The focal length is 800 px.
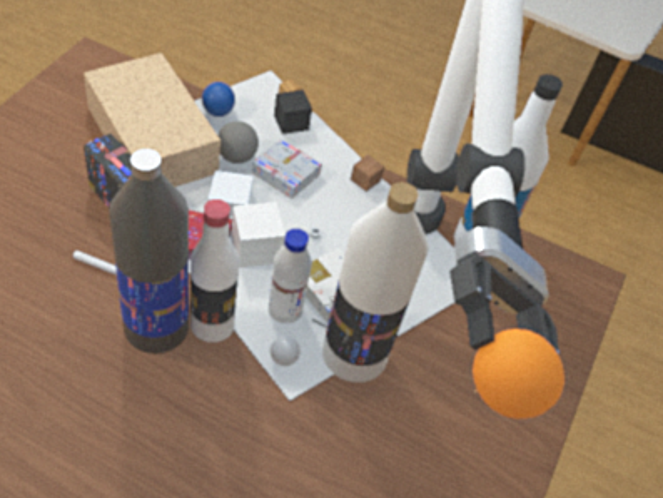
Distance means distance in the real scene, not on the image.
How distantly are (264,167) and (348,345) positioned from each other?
14.47 inches

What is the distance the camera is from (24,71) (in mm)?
2703

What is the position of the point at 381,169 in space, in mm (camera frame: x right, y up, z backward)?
(76, 122, -1252)

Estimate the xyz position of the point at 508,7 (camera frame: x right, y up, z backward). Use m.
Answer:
(0.190, 0.262, -0.898)

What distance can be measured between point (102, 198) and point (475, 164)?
0.559 m

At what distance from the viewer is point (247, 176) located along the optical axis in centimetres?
120.7

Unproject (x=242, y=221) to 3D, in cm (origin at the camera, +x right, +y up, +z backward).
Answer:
(-12.4, 3.8, -110.7)

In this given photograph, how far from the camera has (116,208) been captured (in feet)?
2.803

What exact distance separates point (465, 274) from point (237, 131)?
1.838ft

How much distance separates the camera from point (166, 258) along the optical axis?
0.884 meters

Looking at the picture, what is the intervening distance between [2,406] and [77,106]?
0.561 metres

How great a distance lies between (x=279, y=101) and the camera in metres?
1.300

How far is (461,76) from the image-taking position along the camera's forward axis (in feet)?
3.349

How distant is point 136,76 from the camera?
1257 mm

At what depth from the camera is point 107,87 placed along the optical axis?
48.45 inches

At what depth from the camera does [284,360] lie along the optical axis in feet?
3.331
